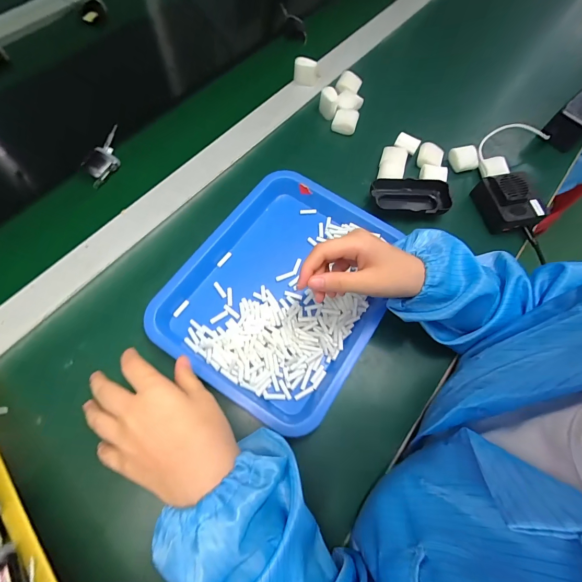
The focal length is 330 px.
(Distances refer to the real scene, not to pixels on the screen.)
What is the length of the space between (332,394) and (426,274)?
0.516ft

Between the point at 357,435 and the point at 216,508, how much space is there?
220 millimetres

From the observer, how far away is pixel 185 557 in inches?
7.56

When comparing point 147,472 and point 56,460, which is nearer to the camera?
point 147,472

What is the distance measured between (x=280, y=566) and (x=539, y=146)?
67.6 centimetres

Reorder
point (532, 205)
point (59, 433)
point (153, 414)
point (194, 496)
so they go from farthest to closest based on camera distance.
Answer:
1. point (532, 205)
2. point (59, 433)
3. point (153, 414)
4. point (194, 496)

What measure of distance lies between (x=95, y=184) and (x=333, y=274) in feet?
1.229

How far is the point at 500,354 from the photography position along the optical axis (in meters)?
0.288

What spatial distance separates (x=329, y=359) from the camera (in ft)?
1.248

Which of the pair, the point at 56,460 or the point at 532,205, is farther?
the point at 532,205

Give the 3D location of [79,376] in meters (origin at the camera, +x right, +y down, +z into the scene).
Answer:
(-0.232, 0.094, 0.361)

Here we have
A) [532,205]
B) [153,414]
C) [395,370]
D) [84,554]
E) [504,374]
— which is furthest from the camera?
[532,205]

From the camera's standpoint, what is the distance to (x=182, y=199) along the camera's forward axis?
478 millimetres

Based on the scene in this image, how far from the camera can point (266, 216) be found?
45.8 centimetres

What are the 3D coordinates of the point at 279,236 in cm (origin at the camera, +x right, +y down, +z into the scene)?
(-1.6, -7.5, 45.8)

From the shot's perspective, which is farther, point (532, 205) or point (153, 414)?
point (532, 205)

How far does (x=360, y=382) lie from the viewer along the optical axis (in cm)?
40.8

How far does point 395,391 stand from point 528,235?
0.302 meters

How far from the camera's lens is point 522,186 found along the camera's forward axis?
17.83 inches

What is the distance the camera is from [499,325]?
0.349m

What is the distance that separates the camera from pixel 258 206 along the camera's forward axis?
44.5 centimetres

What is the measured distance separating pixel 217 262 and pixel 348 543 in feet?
1.097

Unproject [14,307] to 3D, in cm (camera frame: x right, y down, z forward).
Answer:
(-32.0, 2.0, 38.1)
